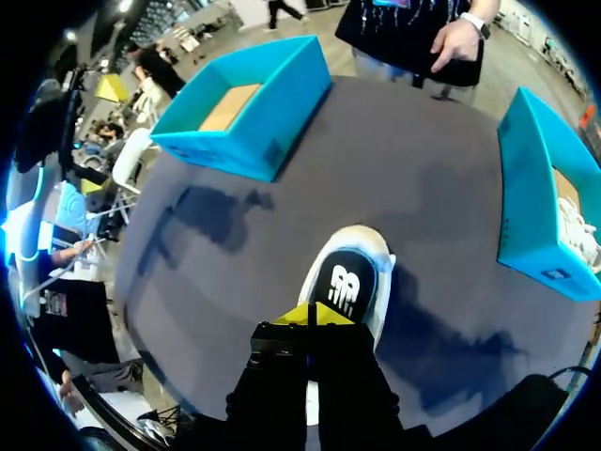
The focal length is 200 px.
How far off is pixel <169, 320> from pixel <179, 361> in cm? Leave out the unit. 10.3
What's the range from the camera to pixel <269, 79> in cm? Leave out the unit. 22.7
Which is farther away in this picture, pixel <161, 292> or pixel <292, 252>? pixel <161, 292>
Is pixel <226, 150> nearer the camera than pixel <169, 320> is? Yes.
